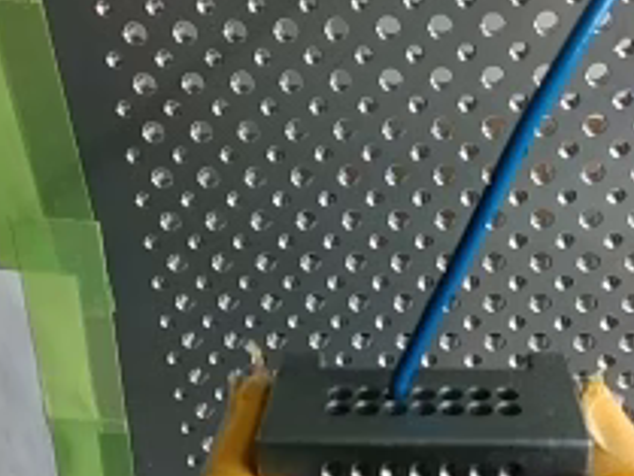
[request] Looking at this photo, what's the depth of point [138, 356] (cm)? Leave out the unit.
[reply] 44
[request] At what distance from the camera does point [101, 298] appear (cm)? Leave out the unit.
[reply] 43
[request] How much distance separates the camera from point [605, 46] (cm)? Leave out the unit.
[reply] 34
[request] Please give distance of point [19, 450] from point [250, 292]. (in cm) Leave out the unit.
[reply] 16
